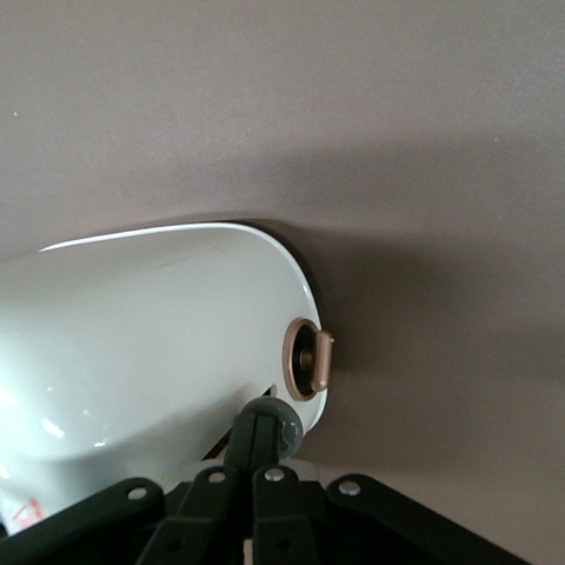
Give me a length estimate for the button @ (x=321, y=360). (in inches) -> Around 1.5 inches, longest side.
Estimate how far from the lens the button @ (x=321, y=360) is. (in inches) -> Roughly 8.5 inches.
